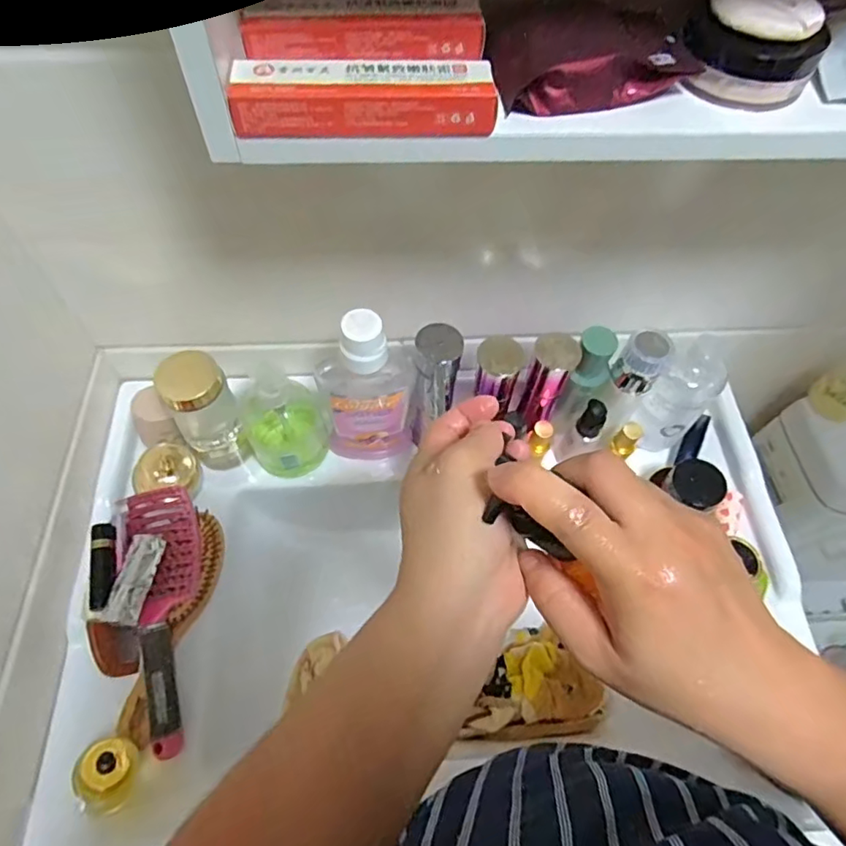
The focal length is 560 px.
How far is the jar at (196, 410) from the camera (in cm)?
59.0
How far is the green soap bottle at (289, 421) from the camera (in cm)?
59.4
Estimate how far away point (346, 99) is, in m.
0.275
